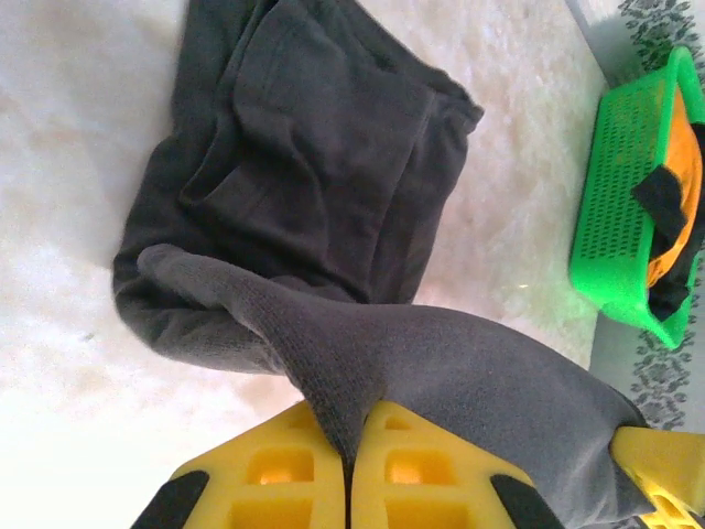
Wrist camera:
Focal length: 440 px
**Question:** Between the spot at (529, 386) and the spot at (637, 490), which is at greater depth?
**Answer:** spot at (637, 490)

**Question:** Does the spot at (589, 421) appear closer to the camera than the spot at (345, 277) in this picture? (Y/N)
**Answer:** Y

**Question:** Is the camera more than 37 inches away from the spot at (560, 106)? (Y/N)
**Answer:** N

